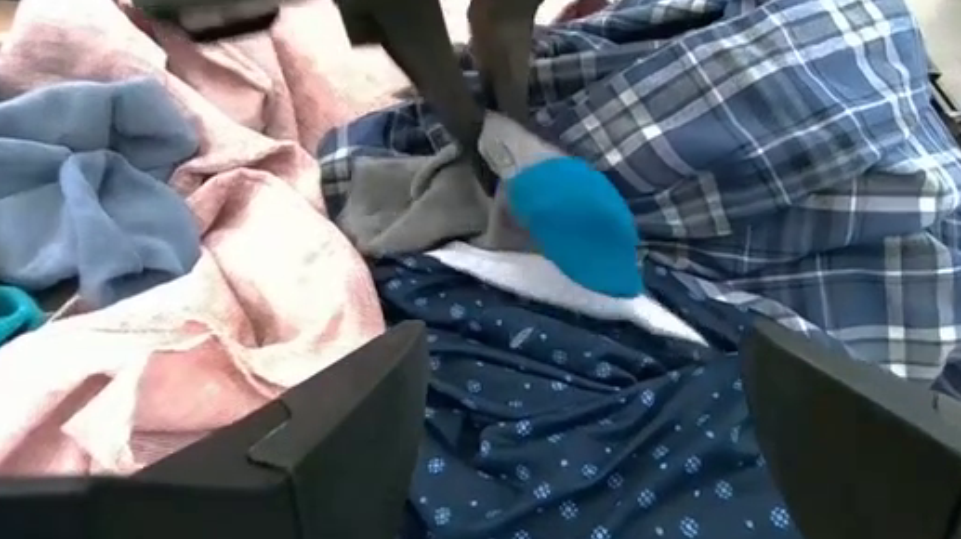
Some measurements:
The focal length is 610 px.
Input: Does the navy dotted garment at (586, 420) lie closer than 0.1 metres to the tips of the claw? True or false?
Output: True.
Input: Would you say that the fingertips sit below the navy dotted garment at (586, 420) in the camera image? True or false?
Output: False.
